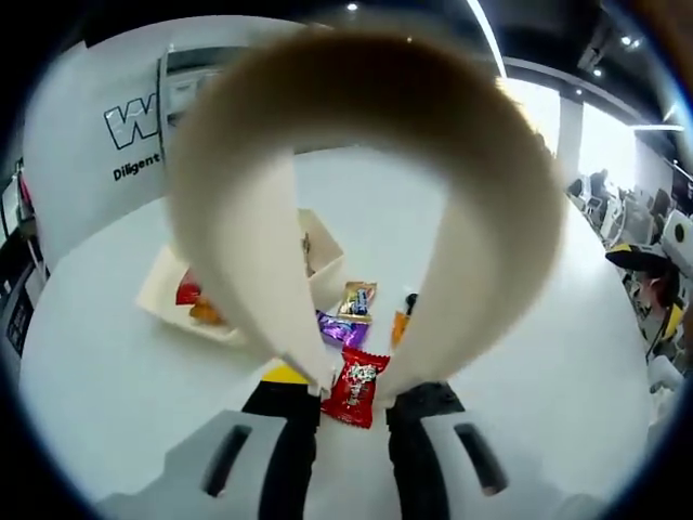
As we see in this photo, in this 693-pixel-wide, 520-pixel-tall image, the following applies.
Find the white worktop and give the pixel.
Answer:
(97,380)

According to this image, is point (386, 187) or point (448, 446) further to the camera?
point (386, 187)

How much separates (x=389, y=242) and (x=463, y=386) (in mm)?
186

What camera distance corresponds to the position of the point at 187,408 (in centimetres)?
9.9

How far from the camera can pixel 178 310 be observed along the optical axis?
155mm

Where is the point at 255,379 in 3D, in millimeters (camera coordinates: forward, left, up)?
(128, 64, -79)

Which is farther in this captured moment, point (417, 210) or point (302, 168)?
point (302, 168)

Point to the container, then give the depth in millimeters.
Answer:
[173, 284], 178 millimeters

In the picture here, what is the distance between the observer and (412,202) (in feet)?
1.29

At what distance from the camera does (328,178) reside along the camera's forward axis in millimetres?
524

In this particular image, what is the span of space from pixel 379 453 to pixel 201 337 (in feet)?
0.51

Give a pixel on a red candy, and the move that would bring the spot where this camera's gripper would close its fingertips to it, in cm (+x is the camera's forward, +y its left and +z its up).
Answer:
(355, 387), offset (-1.4, -0.5, -1.8)

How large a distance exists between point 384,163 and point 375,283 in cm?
61.8

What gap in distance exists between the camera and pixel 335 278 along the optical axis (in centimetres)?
18.4

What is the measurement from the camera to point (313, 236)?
22.3 cm

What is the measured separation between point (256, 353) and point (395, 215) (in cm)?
27.6

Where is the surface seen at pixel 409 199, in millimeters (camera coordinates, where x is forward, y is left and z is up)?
(402, -107, 112)

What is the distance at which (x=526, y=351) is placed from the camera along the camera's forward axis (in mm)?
134

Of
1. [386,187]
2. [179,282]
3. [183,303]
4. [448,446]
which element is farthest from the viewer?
[386,187]

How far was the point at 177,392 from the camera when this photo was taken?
0.351 feet

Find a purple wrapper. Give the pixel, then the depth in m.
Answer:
(342, 329), 0.150 m
